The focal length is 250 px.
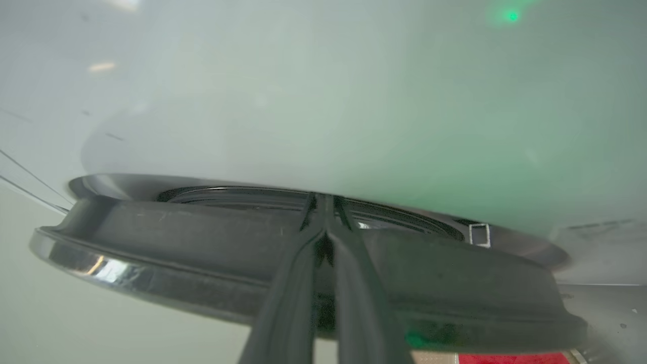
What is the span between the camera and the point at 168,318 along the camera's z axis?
1.333 feet

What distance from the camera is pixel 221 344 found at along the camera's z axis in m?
0.443

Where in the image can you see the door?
(177, 237)

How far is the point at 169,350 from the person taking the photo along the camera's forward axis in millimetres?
400

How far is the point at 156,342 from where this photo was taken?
1.293 feet
